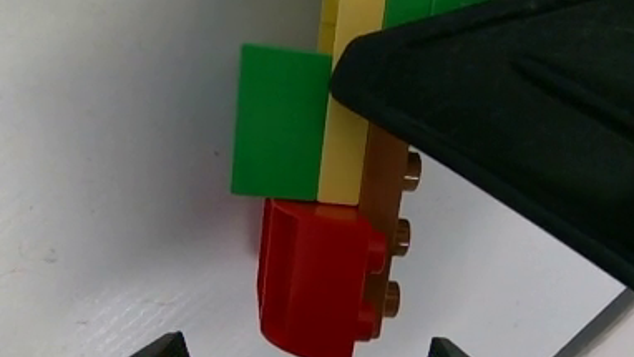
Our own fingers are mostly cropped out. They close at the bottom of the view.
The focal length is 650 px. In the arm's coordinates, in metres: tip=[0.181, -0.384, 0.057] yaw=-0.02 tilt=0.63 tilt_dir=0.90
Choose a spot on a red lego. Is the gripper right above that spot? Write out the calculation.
Red lego: at (319, 256)
Where the gripper would land: (303, 347)
Gap right in the image ~ 0.002 m
Gap up in the image ~ 0.024 m
Image right, in the arm's axes = (cos(yaw), sin(yaw)) = (cos(-0.02), sin(-0.02)) = (1.000, -0.020)
Image up, in the arm's axes = (-sin(yaw), cos(yaw)) = (0.020, 1.000)
Move = gap right * image right + gap up * image up = 0.002 * (1.000, -0.020) + 0.024 * (0.020, 1.000) = (0.002, 0.024) m
New position = tip + move = (0.181, -0.384) + (0.002, 0.024) = (0.183, -0.360) m
Length of the move = sqrt(0.002**2 + 0.024**2) = 0.024 m
Lined up (within 0.02 m)? 0.024 >= 0.02, so no
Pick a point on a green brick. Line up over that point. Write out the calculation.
Green brick: at (282, 107)
Where the gripper would land: (303, 347)
Gap right in the image ~ -0.003 m
Gap up in the image ~ 0.054 m
Image right, in the arm's axes = (cos(yaw), sin(yaw)) = (cos(-0.02), sin(-0.02)) = (1.000, -0.020)
Image up, in the arm's axes = (-sin(yaw), cos(yaw)) = (0.020, 1.000)
Move = gap right * image right + gap up * image up = -0.003 * (1.000, -0.020) + 0.054 * (0.020, 1.000) = (-0.002, 0.054) m
New position = tip + move = (0.181, -0.384) + (-0.002, 0.054) = (0.179, -0.330) m
Length of the move = sqrt((-0.002)**2 + 0.054**2) = 0.054 m
Lined up before moving (within 0.02 m)? 0.054 >= 0.02, so no
